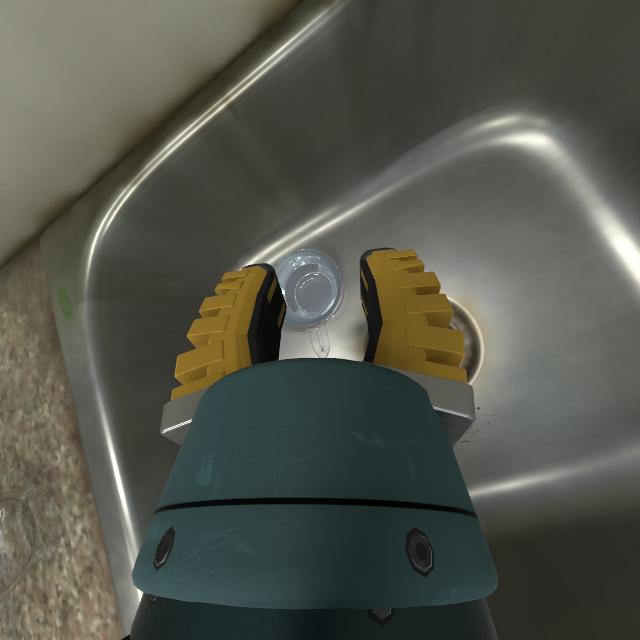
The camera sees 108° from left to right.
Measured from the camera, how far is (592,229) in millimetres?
194

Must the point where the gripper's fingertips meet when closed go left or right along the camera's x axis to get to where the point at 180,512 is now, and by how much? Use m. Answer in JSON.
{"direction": "left", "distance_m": 0.021}

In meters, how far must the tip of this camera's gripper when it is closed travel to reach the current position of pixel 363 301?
0.023

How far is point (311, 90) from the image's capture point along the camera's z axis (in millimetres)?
152

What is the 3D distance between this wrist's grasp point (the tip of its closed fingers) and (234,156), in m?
0.139

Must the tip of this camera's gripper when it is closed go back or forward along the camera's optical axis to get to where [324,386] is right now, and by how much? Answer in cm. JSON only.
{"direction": "back", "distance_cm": 7.5}

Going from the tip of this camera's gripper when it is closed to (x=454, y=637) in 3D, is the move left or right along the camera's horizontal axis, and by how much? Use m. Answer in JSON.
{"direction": "right", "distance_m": 0.016}

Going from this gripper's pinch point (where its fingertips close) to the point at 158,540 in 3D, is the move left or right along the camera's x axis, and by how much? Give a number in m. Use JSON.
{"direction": "left", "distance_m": 0.024}

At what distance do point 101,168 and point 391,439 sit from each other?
0.250 metres

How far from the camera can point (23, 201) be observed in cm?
16.6

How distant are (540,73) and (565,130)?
0.165ft

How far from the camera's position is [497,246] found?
0.706 ft

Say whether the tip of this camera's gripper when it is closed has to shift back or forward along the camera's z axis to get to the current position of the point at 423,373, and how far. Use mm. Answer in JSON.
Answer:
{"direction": "back", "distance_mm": 59}

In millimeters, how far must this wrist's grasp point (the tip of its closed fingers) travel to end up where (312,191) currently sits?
164

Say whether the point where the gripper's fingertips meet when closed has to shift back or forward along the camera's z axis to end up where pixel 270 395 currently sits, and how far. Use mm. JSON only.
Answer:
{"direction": "back", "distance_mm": 75}

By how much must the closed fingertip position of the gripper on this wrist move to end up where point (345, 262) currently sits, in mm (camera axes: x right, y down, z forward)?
(29, -51, 139)

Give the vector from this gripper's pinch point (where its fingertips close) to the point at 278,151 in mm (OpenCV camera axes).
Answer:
(-33, -121, 64)

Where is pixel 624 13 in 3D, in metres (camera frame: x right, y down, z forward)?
(0.183, -0.184, 0.137)

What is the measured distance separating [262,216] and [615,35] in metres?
0.274

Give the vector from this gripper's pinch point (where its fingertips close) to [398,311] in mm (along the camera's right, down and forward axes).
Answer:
(27, 10, -40)
